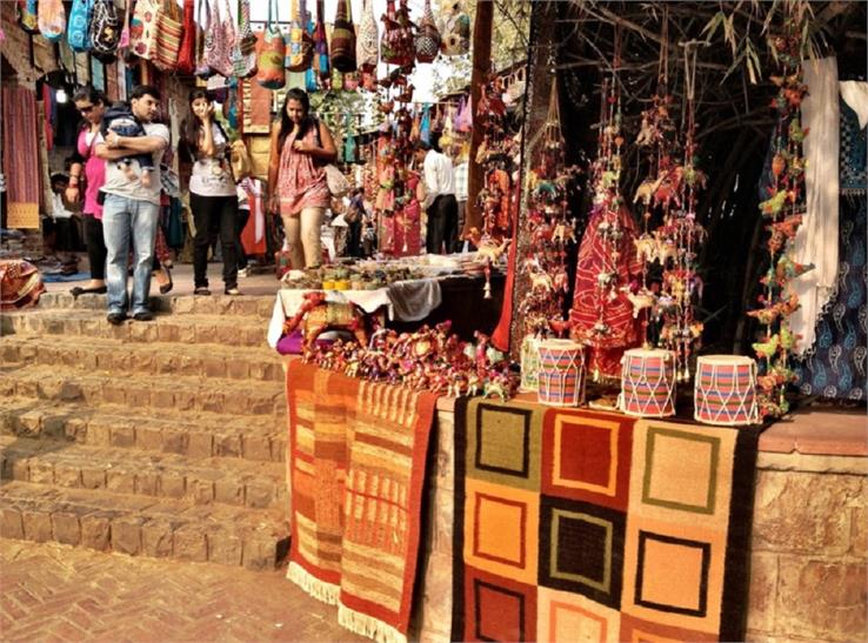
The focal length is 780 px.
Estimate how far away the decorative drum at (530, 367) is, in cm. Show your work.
Edges: (531, 334), (527, 392)
Actual size ≈ 26.2 cm
Size in the image = √((531 − 527)² + (392 − 334)²) = 58 px
Depth = focal length × actual size ÷ size in the image = 780 × 26.2 ÷ 58 = 352.3 cm
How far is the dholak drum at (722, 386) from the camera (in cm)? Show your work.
Edges: (726, 354), (726, 426)
Actual size ≈ 25.6 cm
Size in the image = 426 − 354 = 72 px
Depth = focal length × actual size ÷ size in the image = 780 × 25.6 ÷ 72 = 277.3 cm
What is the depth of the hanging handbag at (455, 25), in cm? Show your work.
Edges: (455, 1), (455, 55)
Actual size ≈ 35.9 cm
Size in the image = 55 − 1 = 54 px
Depth = focal length × actual size ÷ size in the image = 780 × 35.9 ÷ 54 = 518.6 cm
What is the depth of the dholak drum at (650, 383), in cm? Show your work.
Edges: (647, 348), (647, 418)
Actual size ≈ 26.1 cm
Size in the image = 418 − 348 = 70 px
Depth = focal length × actual size ÷ size in the image = 780 × 26.1 ÷ 70 = 290.8 cm
